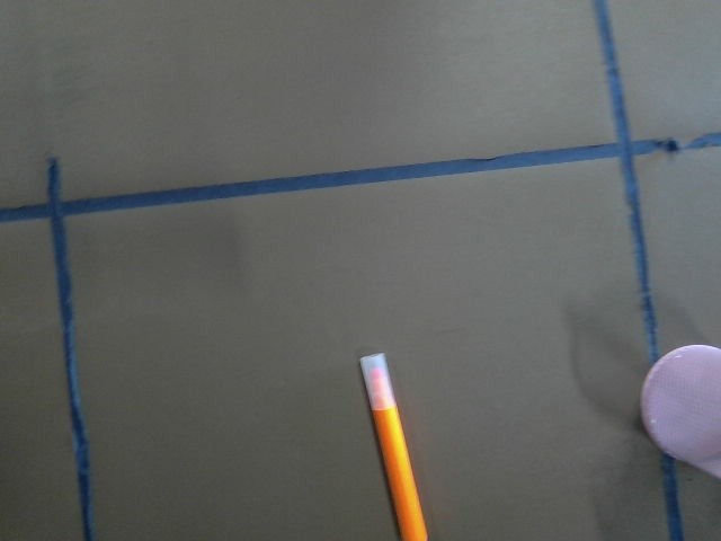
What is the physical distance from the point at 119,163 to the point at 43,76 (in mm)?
83

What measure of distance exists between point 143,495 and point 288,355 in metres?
0.14

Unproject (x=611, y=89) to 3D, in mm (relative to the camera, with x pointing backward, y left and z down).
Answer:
(-375, -180, -132)

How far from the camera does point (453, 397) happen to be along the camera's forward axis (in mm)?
365

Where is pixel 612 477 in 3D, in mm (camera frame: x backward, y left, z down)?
(-365, -175, 142)

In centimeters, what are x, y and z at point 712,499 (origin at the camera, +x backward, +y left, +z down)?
(-36.6, -24.7, 15.9)

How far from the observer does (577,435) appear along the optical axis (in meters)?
0.37

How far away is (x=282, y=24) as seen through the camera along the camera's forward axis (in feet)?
1.22

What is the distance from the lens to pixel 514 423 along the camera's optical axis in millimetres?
365

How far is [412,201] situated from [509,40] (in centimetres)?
13.6

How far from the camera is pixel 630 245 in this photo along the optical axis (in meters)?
0.37

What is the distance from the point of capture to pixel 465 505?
0.36 metres

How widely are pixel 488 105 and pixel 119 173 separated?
26.3 centimetres

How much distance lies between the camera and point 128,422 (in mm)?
358

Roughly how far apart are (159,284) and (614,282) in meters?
0.32

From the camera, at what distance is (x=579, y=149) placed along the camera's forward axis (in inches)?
14.70

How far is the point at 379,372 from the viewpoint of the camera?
359mm

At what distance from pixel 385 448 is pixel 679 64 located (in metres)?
0.34
